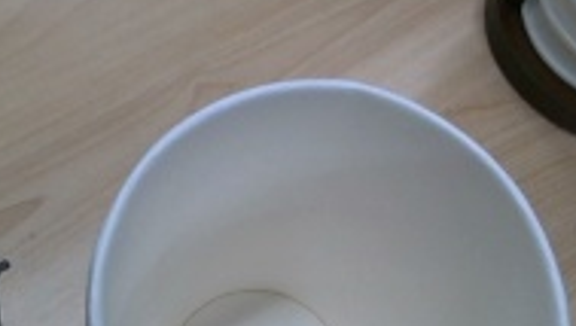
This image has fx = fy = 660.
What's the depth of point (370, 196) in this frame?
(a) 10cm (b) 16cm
b
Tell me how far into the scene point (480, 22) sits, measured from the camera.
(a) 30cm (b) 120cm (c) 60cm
a
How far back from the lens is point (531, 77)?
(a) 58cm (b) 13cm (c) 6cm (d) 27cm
d
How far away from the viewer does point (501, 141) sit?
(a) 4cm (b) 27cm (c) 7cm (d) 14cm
b
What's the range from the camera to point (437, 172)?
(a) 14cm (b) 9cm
a
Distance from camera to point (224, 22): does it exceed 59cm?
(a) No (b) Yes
a
